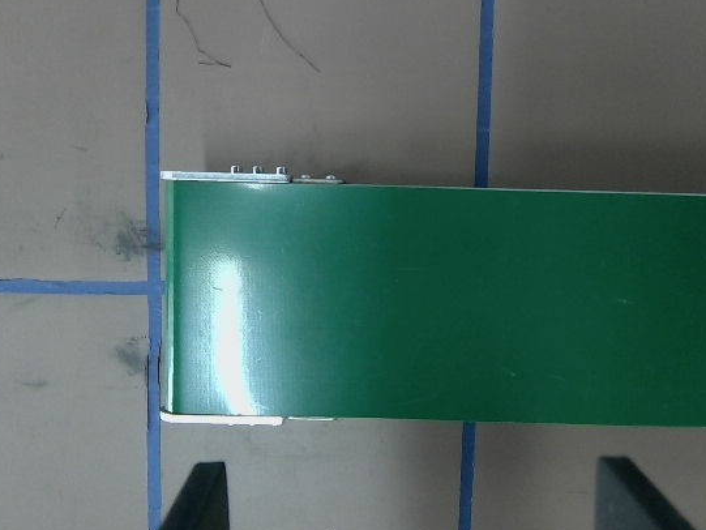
Could you estimate how far the spot at (261, 186) is from the camera in centimetres? Roughly 37.7 cm from the viewpoint.
Can you tell how far the spot at (249, 313) is from the camera in centimetres? 38.7 cm from the camera.
Can you tell if the spot at (281, 397) is more than 70 cm away from the camera? no
what is distance of the spot at (175, 512) to the camera
I need it in centimetres. Roughly 12.3 cm.
Is the separation between the spot at (683, 268) and the camera under 90 cm? yes
